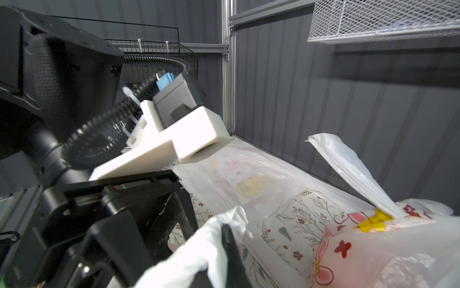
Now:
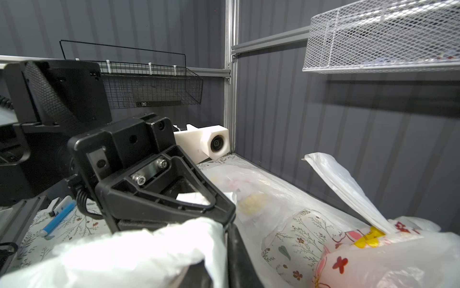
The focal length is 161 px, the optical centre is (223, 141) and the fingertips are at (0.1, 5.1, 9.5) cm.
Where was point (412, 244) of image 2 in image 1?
[423, 229]
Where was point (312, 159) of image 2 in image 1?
[316, 140]
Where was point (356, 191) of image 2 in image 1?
[363, 173]
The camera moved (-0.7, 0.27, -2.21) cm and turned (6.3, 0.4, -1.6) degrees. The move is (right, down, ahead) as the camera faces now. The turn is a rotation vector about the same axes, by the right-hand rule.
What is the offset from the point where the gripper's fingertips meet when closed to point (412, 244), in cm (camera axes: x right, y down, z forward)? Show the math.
Match in image 1: (423, 229)
Lens distortion: small, but non-square pixels can throw off triangulation
Estimated depth ≈ 19.0 cm
Right of the camera ≈ 22.4 cm
Down from the camera ≈ 11.3 cm
Offset = (right, down, depth) - fingertips = (22.4, 11.3, 19.0) - (0.1, 5.1, 9.5) = (22.3, 6.2, 9.5) cm
Between the fingers? no
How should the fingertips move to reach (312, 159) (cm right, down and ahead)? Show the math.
Match in image 1: (316, 140)
Lens distortion: small
With the camera's turn undone = (316, 140) rotated by (-6.3, -0.4, 1.6) degrees = (315, 160)
Shift in x = 315 - 312 = 3 px, too small to triangulate
Estimated depth ≈ 28.0 cm
Right of the camera ≈ 15.6 cm
Down from the camera ≈ 2.9 cm
Offset = (right, down, depth) - fingertips = (15.6, 2.9, 28.0) - (0.1, 5.1, 9.5) = (15.5, -2.2, 18.5) cm
Between the fingers? no
